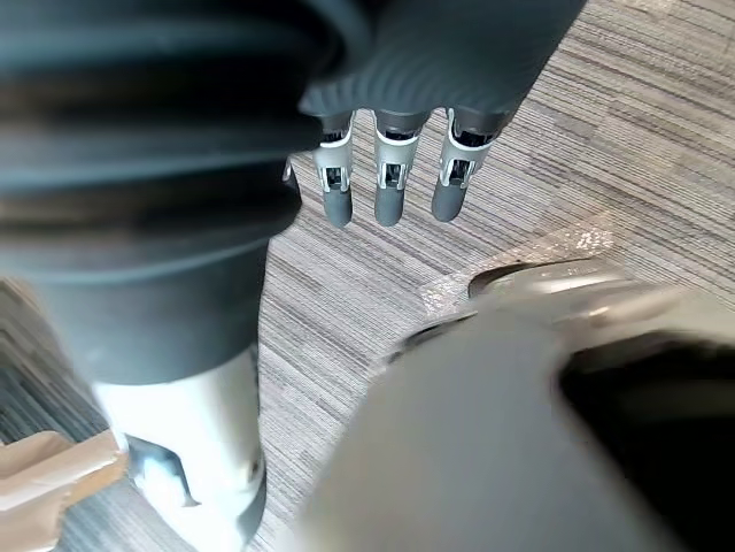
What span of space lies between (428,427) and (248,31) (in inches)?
4.85

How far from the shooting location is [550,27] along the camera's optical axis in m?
0.064

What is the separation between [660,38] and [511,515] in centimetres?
75.0

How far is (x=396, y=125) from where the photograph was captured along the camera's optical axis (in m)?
0.122

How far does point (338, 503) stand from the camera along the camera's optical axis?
0.120 m

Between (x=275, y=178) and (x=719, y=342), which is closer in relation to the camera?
(x=275, y=178)

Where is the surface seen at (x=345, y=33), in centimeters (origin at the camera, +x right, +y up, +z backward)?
(-0.2, 4.0, -5.4)

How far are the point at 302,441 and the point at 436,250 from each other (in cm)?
44.5

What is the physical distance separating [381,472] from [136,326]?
9.7cm

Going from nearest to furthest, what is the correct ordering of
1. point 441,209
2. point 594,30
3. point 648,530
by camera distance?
point 648,530 < point 441,209 < point 594,30

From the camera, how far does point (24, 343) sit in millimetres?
874

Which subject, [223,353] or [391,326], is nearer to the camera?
[223,353]

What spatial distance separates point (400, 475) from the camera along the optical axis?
0.117m

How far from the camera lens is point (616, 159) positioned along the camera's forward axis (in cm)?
53.4

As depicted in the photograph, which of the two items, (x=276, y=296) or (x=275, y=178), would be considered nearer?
(x=275, y=178)

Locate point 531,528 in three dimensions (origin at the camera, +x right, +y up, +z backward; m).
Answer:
(0.050, -0.069, -0.100)

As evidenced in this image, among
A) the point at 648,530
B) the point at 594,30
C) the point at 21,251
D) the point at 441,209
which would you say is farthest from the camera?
the point at 594,30

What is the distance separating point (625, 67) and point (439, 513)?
0.713m

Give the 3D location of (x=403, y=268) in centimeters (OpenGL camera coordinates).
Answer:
(8.3, 3.8, -63.0)

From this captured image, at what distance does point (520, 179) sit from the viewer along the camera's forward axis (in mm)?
571

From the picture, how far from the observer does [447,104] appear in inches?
3.19

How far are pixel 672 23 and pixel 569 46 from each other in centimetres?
15.2

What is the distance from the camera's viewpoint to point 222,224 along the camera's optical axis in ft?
0.175
